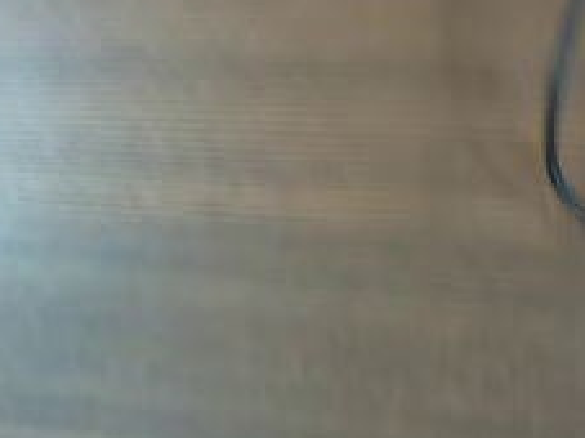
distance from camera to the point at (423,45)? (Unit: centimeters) Roughly 28.3 cm.
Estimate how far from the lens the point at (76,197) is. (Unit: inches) That's 12.0 in.
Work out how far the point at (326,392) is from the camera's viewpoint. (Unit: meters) The camera is 0.289 m from the point at (326,392).
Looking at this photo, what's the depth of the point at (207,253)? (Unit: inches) 11.7 in from the camera.
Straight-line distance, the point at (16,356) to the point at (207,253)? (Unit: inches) It's about 3.3 in.
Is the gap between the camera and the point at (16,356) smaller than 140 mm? nope
